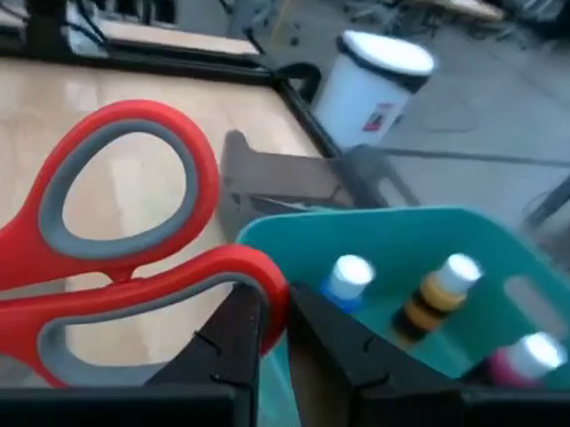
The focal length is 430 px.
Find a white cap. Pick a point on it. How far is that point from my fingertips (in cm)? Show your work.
Where the fingertips would meet: pixel (269, 299), depth ≈ 10.9 cm
White cap: pixel (351, 276), depth ≈ 30.7 cm
Forward = object depth - fingertip depth = 30.7 - 10.9 = 19.8 cm
Right of the fingertips ≈ 7.8 cm
Down from the fingertips ≈ 1.8 cm
Distance = √(forward² + right² + down²) = √(19.8² + 7.8² + 1.8²) = 21.4 cm
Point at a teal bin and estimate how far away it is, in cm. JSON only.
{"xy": [523, 300], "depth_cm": 36.3}
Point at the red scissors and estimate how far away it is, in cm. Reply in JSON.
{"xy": [31, 254], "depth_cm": 11.0}
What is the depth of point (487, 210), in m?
2.393
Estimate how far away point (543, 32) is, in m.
4.322
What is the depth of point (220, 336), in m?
0.074
